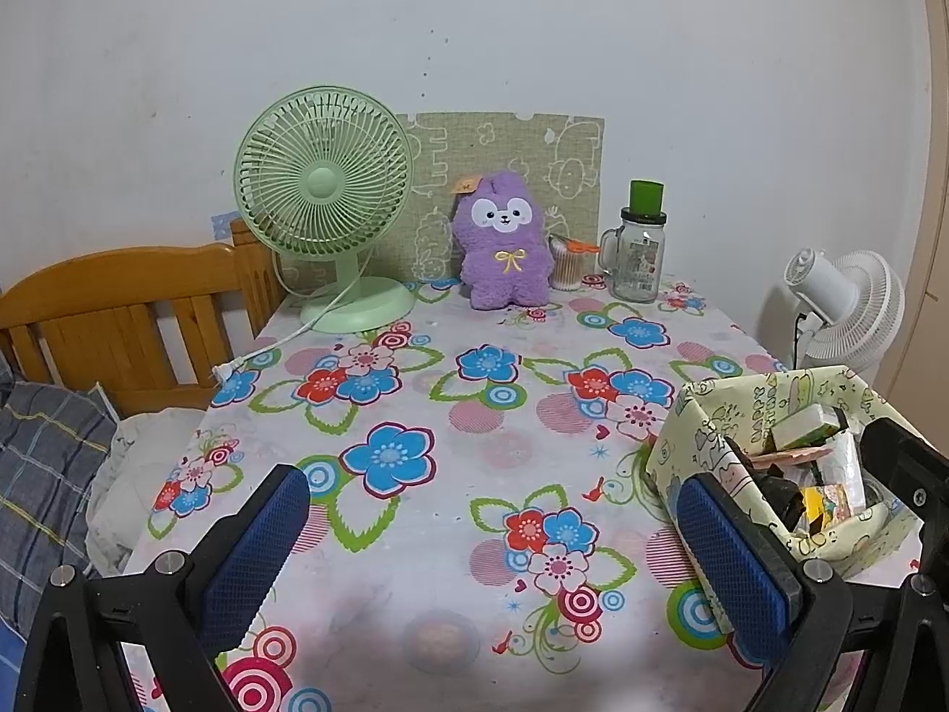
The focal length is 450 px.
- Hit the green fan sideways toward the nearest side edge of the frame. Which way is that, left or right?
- Left
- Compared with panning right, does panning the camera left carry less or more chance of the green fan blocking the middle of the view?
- More
